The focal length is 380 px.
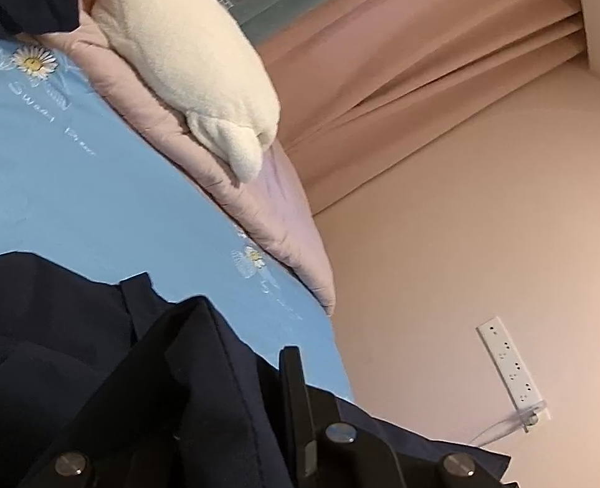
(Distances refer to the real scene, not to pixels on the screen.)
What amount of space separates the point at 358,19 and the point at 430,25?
0.986ft

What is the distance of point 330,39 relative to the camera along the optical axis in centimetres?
121.9

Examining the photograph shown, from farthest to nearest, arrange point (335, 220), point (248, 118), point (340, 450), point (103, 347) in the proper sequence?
point (335, 220), point (248, 118), point (103, 347), point (340, 450)

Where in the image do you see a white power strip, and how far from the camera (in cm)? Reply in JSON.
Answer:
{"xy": [512, 364], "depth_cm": 100.9}

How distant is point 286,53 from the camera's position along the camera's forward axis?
1.227 m

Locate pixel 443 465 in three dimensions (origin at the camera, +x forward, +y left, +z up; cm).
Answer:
(6.6, -3.1, -4.5)

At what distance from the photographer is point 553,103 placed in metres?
1.384

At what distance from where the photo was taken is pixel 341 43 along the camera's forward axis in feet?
4.067

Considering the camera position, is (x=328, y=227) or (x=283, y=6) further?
(x=328, y=227)

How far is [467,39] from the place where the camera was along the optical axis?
128.9 cm

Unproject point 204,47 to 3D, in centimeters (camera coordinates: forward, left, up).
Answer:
(55.3, 14.9, 32.4)

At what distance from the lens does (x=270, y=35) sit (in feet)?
3.801

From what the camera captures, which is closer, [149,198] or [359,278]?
[149,198]

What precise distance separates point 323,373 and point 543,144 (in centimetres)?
131.4

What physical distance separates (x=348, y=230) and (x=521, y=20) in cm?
125.0

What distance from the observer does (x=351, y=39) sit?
1235 millimetres

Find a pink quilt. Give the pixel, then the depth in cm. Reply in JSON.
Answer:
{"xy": [270, 222], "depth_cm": 83.6}

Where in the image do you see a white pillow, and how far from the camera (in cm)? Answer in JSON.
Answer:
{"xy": [188, 53], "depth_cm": 53.9}

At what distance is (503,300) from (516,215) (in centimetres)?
33.8

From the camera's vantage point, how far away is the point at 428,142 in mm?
1638
